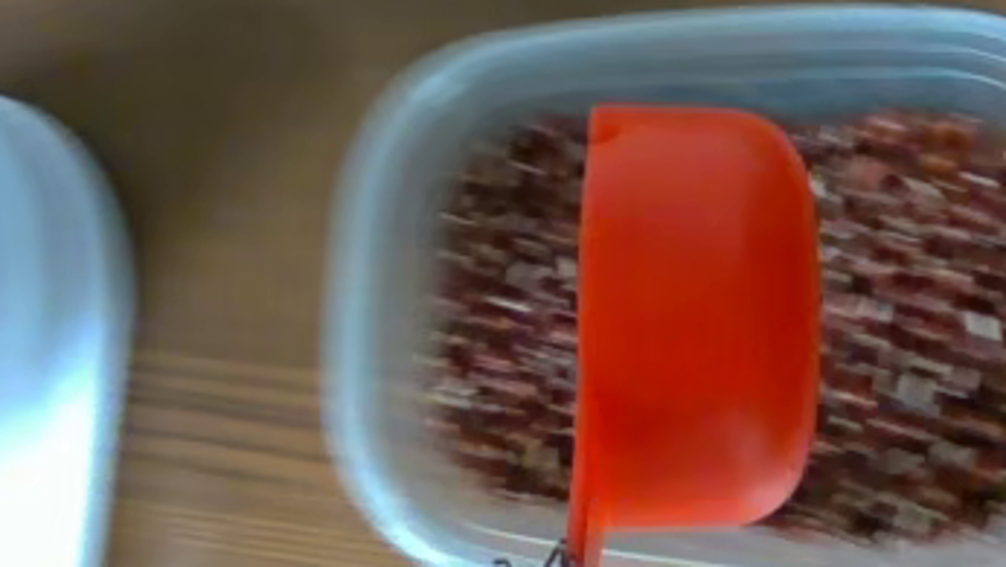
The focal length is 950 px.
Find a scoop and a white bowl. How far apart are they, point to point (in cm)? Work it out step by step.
Scoop: pixel (699, 231), depth: about 10.8 cm
White bowl: pixel (795, 62), depth: about 18.7 cm
Difference in the image plane: about 4.6 cm
Depth difference = 18.7 - 10.8 = 7.9 cm
Straight-line distance = sqrt(difference in the image plane^2 + depth difference^2) = sqrt(4.6^2 + 7.9^2) = 9.1 cm
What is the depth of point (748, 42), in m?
0.185
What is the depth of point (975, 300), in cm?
19.0
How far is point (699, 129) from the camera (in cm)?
11.4
